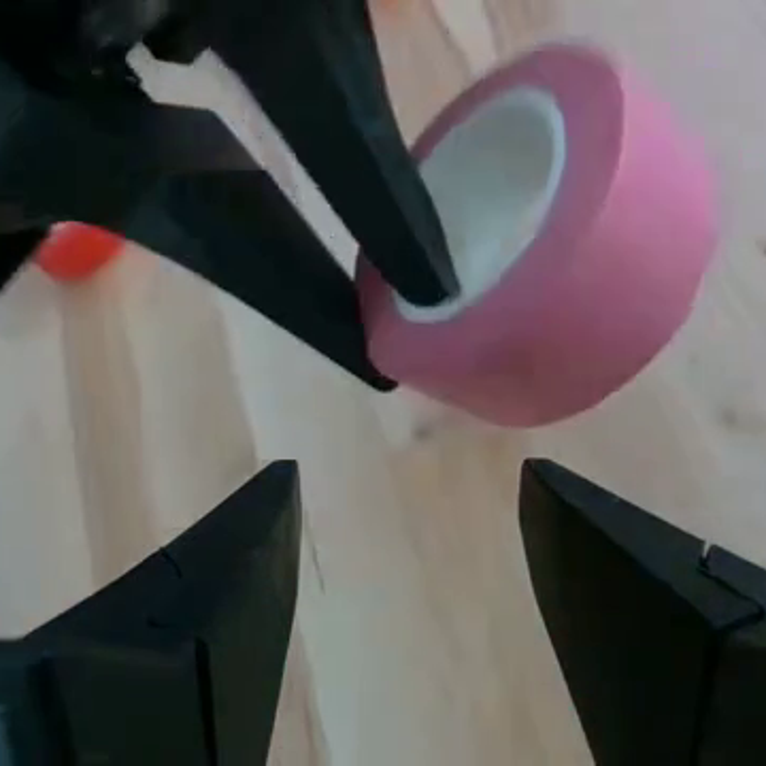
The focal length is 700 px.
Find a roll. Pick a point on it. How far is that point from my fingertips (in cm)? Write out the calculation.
Where the fingertips would meet: pixel (428, 498), depth ≈ 10.9 cm
Roll: pixel (567, 235), depth ≈ 10.0 cm
Forward = object depth − fingertip depth = 10.0 − 10.9 = -0.9 cm
Right of the fingertips ≈ 1.9 cm
Down from the fingertips ≈ -3.9 cm
Distance = √(forward² + right² + down²) = √((-0.9)² + 1.9² + (-3.9)²) = 4.4 cm
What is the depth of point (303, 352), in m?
0.26
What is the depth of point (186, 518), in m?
0.25
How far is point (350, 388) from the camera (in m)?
0.24
